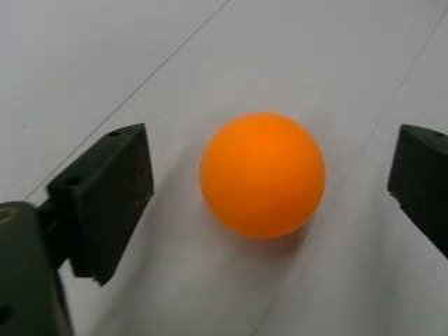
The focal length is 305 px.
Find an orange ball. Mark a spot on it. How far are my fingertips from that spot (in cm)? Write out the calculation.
Where the fingertips would meet: at (265, 154), depth ~ 10.8 cm
Orange ball: at (263, 173), depth ~ 8.1 cm
Ahead = object depth - fingertip depth = 8.1 - 10.8 = -2.7 cm
Right of the fingertips ~ -0.1 cm
Down from the fingertips ~ 0.6 cm
Straight-line distance = sqrt(ahead**2 + right**2 + down**2) = sqrt((-2.7)**2 + (-0.1)**2 + 0.6**2) = 2.8 cm
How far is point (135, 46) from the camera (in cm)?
13.2
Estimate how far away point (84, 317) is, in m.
0.10
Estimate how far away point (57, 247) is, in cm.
6.5
